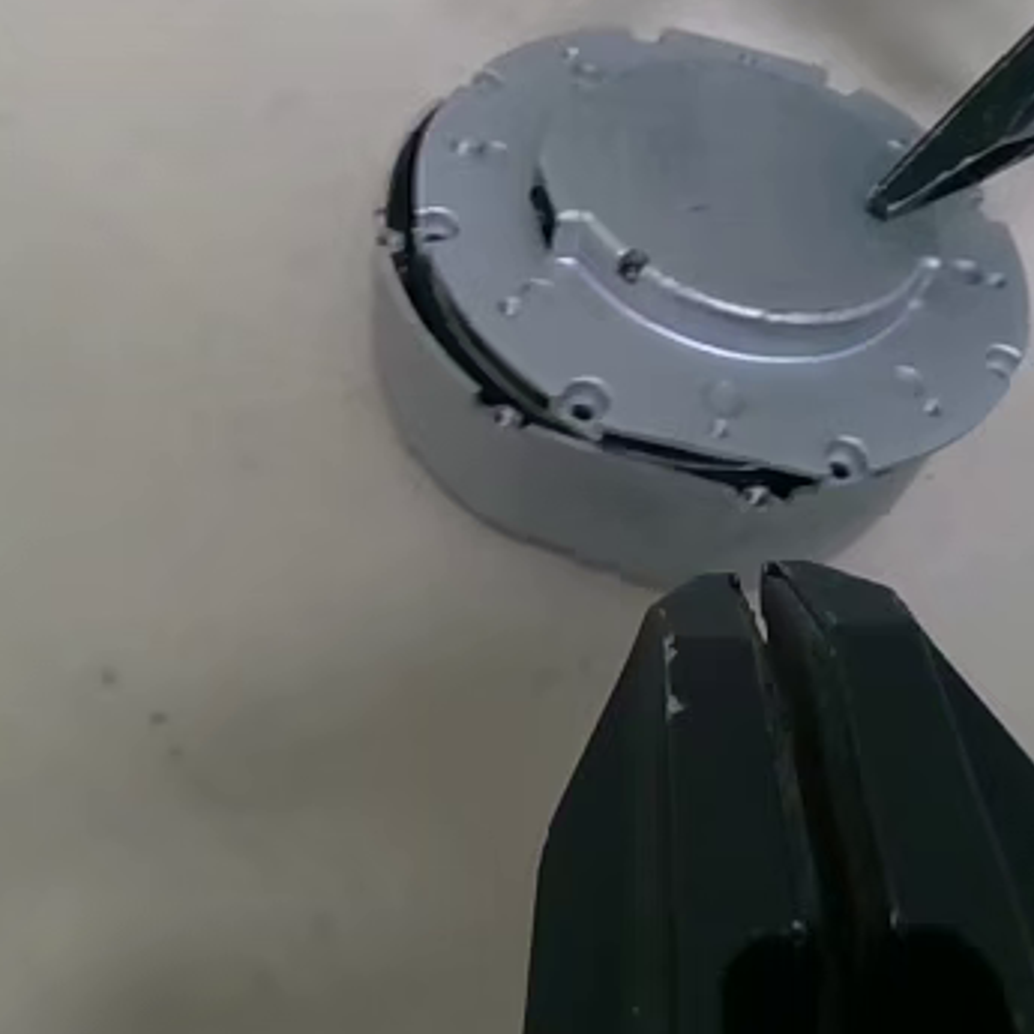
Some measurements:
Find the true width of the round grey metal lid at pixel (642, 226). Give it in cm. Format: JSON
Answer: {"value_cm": 8.8}
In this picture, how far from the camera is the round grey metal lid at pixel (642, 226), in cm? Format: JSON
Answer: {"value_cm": 15.8}
